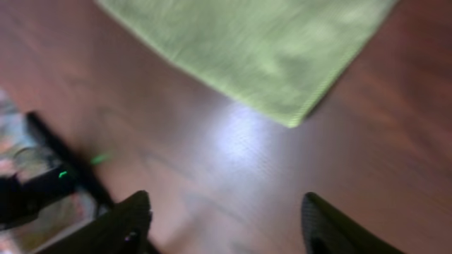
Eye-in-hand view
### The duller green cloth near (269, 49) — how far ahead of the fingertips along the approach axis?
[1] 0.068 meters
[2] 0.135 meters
[2]

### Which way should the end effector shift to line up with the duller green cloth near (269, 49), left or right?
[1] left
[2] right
[2]

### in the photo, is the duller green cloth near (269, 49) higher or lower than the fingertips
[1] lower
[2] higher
[2]

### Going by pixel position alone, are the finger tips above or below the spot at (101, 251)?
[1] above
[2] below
[1]

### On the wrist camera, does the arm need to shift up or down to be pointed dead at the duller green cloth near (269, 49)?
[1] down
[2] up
[2]

